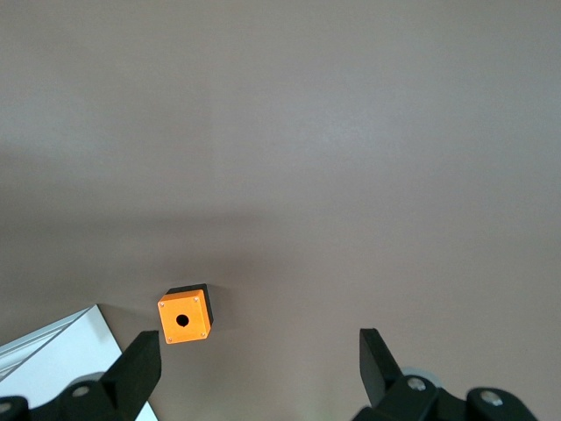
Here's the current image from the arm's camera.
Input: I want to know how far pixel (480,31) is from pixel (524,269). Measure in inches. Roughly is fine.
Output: 17 inches.
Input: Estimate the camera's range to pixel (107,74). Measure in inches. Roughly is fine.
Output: 23 inches.
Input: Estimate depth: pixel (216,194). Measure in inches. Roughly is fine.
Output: 24 inches.
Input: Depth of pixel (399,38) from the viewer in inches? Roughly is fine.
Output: 22 inches.
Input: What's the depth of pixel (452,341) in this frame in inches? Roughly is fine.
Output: 26 inches.
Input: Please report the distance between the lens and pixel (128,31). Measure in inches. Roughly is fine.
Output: 22 inches.
